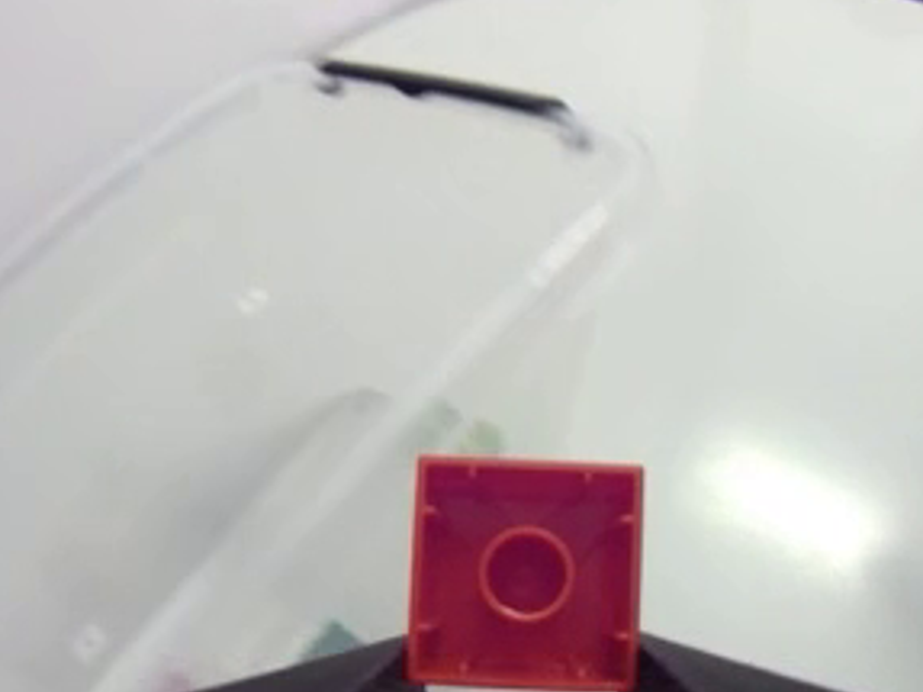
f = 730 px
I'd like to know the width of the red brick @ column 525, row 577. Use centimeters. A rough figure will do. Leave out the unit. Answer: 3
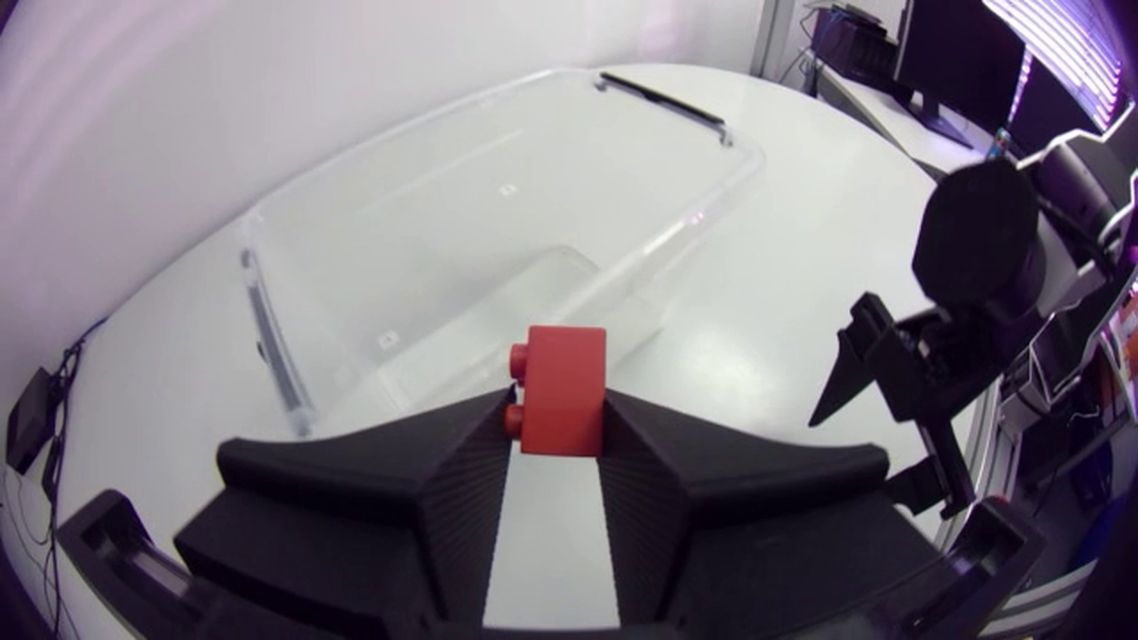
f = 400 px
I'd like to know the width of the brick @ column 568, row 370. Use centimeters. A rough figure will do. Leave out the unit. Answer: 2
